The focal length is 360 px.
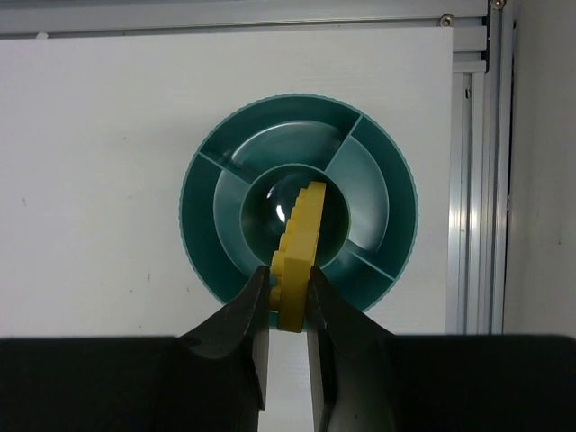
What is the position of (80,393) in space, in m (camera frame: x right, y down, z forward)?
(-0.019, 0.015, 0.031)

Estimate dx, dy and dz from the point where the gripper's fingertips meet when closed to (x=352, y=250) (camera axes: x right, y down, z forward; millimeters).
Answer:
(40, -2, 80)

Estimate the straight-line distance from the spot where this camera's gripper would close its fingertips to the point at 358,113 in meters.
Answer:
0.112

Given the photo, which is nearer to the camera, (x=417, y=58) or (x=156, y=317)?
(x=417, y=58)

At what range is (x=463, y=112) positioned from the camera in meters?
0.313

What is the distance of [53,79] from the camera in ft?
1.020

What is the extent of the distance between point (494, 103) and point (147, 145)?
0.312 m

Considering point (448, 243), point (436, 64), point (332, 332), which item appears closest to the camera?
point (332, 332)

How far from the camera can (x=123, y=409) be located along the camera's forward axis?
30 millimetres

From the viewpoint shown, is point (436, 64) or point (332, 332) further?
point (436, 64)

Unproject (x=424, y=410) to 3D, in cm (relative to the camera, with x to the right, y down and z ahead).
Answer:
(1.1, 1.6, 3.0)

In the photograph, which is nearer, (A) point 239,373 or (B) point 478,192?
(A) point 239,373

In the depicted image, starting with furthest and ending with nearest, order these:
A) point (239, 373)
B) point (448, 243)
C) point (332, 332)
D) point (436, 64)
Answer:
point (448, 243) → point (436, 64) → point (332, 332) → point (239, 373)

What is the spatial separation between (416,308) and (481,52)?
0.233 meters

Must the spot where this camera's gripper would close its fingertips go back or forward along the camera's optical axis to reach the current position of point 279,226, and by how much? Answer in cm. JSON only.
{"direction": "forward", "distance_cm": 11.2}

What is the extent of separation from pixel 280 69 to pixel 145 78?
0.118 metres

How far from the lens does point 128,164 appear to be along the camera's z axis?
315 millimetres

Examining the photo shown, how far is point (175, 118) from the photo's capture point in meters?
0.309

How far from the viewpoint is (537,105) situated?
29.1 centimetres

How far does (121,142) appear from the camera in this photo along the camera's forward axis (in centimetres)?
31.3

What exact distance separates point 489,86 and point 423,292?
193mm

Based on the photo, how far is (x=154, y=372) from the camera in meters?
0.032

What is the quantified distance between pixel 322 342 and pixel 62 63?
35.8 cm

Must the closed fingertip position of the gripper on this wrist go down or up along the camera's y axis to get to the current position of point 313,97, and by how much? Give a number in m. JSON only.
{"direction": "up", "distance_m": 0.095}

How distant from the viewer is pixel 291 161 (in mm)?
280

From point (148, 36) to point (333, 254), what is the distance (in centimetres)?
25.4

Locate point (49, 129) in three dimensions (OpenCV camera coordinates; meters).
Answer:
(-0.220, -0.082, 0.315)
